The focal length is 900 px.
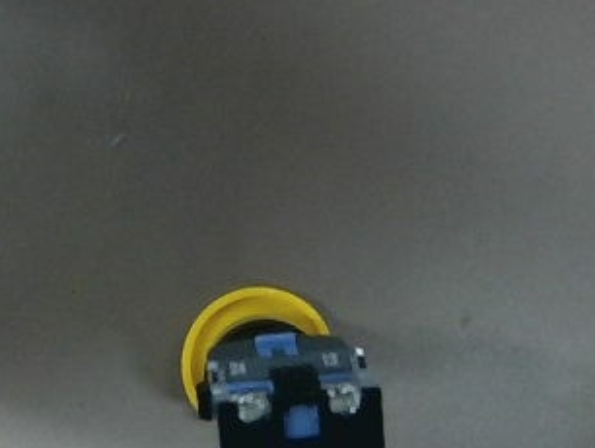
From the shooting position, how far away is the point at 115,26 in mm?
217

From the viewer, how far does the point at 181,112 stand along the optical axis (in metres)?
0.222

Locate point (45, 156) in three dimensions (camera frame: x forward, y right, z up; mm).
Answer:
(218, -62, 17)

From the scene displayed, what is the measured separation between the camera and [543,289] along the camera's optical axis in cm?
24.4

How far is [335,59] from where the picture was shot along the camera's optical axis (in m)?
0.227

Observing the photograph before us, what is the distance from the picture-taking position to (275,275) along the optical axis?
0.760ft

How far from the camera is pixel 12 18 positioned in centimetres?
21.3

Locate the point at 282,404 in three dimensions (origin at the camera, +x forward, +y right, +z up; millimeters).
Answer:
(159, -3, -32)

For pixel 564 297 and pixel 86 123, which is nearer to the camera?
pixel 86 123

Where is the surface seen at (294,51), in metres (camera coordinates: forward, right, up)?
(0.225, -0.001, 0.043)

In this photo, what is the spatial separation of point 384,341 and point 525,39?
0.281 ft

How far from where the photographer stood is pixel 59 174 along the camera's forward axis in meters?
0.219

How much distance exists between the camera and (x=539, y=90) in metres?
0.237

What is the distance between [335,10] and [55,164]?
0.261 ft

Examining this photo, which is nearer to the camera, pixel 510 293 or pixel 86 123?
pixel 86 123

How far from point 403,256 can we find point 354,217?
1.7 cm

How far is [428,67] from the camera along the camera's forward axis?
0.231 meters

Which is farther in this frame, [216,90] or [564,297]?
[564,297]

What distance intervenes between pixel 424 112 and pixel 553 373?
0.257 feet

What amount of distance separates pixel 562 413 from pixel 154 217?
122 mm
